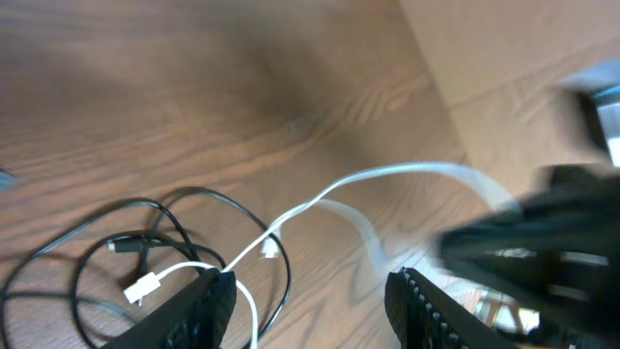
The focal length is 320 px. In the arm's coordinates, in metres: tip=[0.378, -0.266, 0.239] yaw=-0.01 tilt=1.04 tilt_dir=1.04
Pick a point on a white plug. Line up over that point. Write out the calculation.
White plug: at (147, 284)
Going straight down, the gripper lands at: (126, 294)
Gap right in the picture ~ 0.016 m
Gap up in the picture ~ 0.009 m
Picture right, in the arm's axes = (cos(yaw), sin(yaw)) = (cos(-0.01), sin(-0.01)) = (1.000, -0.010)
Picture up, in the arm's axes = (-sin(yaw), cos(yaw)) = (0.010, 1.000)
Move = gap right * picture right + gap up * picture up = 0.016 * (1.000, -0.010) + 0.009 * (0.010, 1.000) = (0.016, 0.009) m
Target = tip + move = (0.378, -0.266) + (0.016, 0.009) = (0.394, -0.257) m
Distance to move = sqrt(0.016**2 + 0.009**2) = 0.018 m
Lined up before moving (within 0.02 m)? 0.018 < 0.02, so yes
